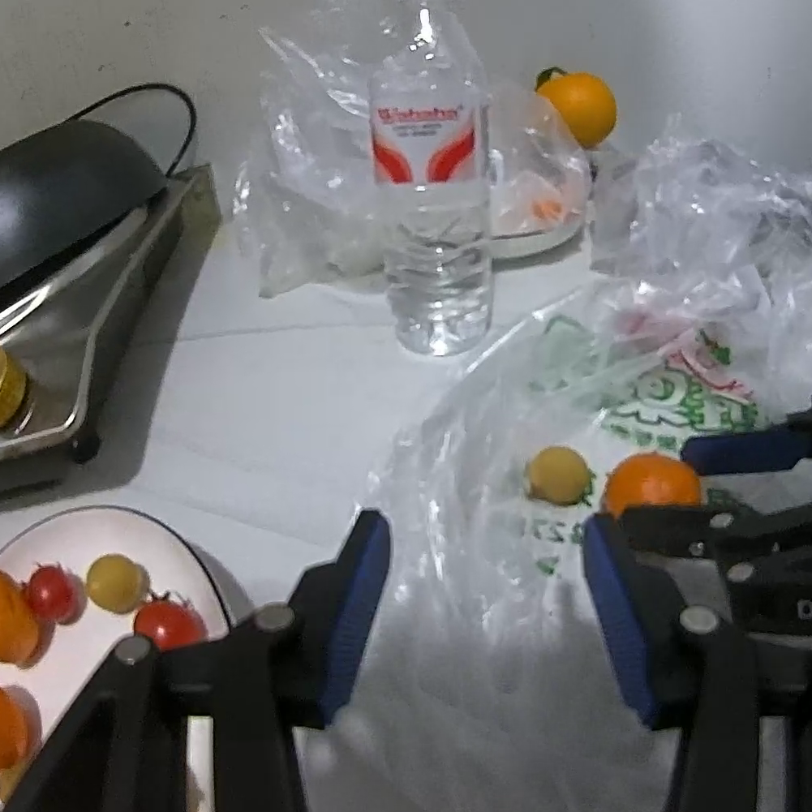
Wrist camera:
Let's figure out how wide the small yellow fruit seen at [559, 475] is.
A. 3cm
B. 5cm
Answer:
A
